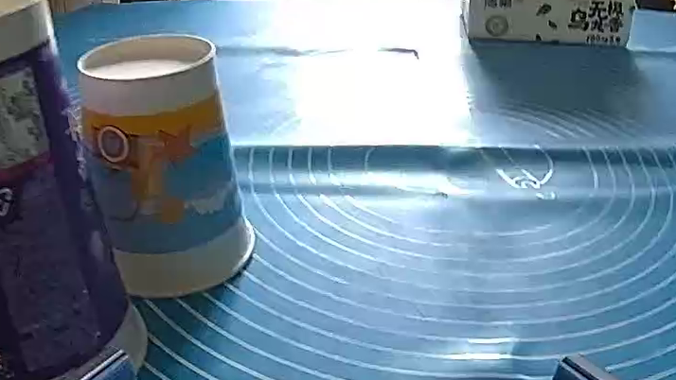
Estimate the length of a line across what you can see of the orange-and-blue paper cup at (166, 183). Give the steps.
Real size: about 10.1 cm
Edge pixels: (136, 37), (190, 294)
Size in pixels = sqrt((190 - 136)^2 + (294 - 37)^2) = 263 px
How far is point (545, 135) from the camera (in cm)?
38.1
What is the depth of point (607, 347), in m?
0.230
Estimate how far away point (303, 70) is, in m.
0.472
